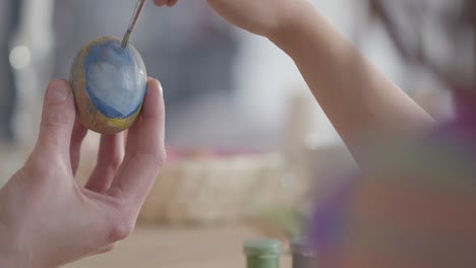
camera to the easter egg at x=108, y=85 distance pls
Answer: 73.2 cm.
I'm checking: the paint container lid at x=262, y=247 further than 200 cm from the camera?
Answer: No.
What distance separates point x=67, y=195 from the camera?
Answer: 71.5 cm.
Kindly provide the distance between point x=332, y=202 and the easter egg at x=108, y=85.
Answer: 18.2 cm.
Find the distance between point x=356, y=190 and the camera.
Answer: 63.1 cm.
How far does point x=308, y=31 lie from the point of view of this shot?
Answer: 68.2 cm.
